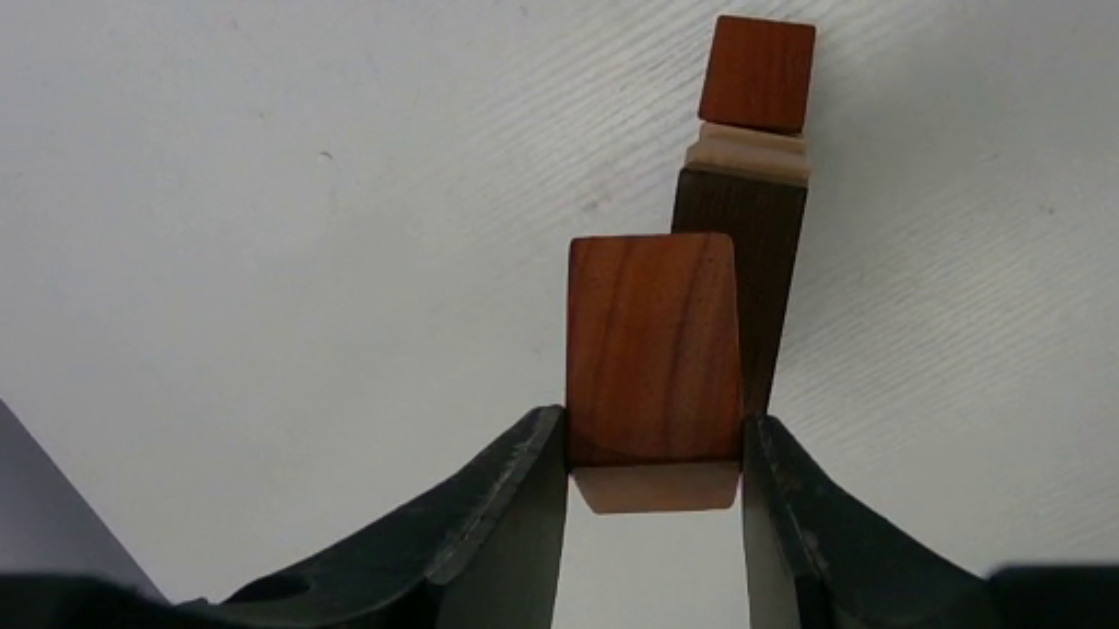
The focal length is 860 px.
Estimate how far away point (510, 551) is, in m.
0.101
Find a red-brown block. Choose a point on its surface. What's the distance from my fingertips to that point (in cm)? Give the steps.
Where the fingertips would meet: pixel (657, 432), depth ≈ 14.9 cm
Red-brown block: pixel (763, 60), depth ≈ 24.4 cm
Ahead = object depth − fingertip depth = 24.4 − 14.9 = 9.5 cm
Right of the fingertips ≈ 2.7 cm
Down from the fingertips ≈ -9.5 cm
Straight-line distance = √(ahead² + right² + down²) = √(9.5² + 2.7² + (-9.5)²) = 13.7 cm
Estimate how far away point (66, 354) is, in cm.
35.2
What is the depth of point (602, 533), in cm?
34.3
